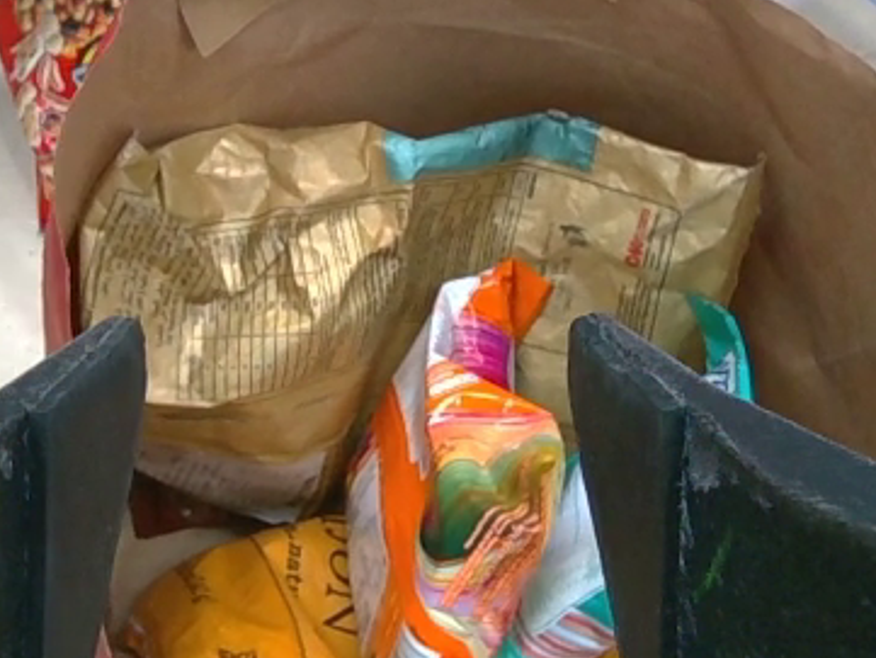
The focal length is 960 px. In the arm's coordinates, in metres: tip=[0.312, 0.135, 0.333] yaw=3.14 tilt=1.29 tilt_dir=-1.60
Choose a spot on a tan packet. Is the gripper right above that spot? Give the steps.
Tan packet: pixel (299, 270)
Spot straight below the gripper: (317, 515)
Offset right in the image ≈ -0.010 m
Offset up in the image ≈ 0.073 m
Image right, in the arm's axes = (cos(yaw), sin(yaw)) = (cos(3.14), sin(3.14)) = (-1.000, 0.002)
Image up, in the arm's axes = (-sin(yaw), cos(yaw)) = (-0.002, -1.000)
Move = offset right × image right + offset up × image up = -0.010 × (-1.000, 0.002) + 0.073 × (-0.002, -1.000) = (0.010, -0.073) m
New position = tip + move = (0.312, 0.135) + (0.010, -0.073) = (0.322, 0.062) m
Length of the move = √(0.010² + (-0.073)²) = 0.074 m
Lined up (within 0.02 m)? 0.074 ≥ 0.02, so no
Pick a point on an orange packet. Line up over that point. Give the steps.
Orange packet: pixel (469, 513)
Spot straight below the gripper: (317, 515)
Offset right in the image ≈ 0.042 m
Offset up in the image ≈ -0.012 m
Image right, in the arm's axes = (cos(yaw), sin(yaw)) = (cos(3.14), sin(3.14)) = (-1.000, 0.002)
Image up, in the arm's axes = (-sin(yaw), cos(yaw)) = (-0.002, -1.000)
Move = offset right × image right + offset up × image up = 0.042 × (-1.000, 0.002) + (-0.012) × (-0.002, -1.000) = (-0.042, 0.012) m
New position = tip + move = (0.312, 0.135) + (-0.042, 0.012) = (0.270, 0.147) m
Length of the move = √((-0.042)² + 0.012²) = 0.044 m
Lined up already (within 0.02 m)? 0.044 ≥ 0.02, so no
